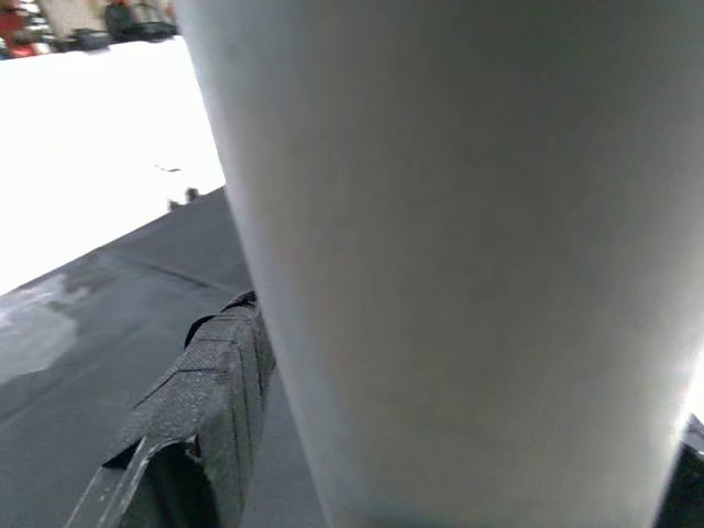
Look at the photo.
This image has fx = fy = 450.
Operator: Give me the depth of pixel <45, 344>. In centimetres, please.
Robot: 30.0 centimetres.
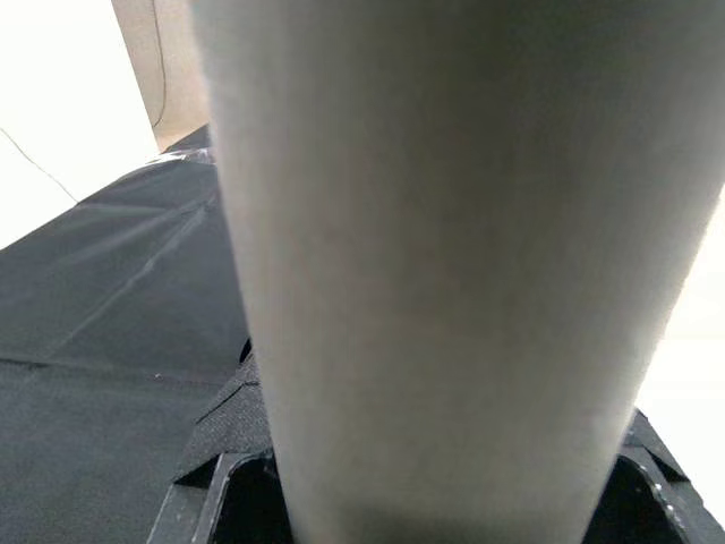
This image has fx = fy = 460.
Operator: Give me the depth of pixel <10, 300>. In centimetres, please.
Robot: 35.3 centimetres.
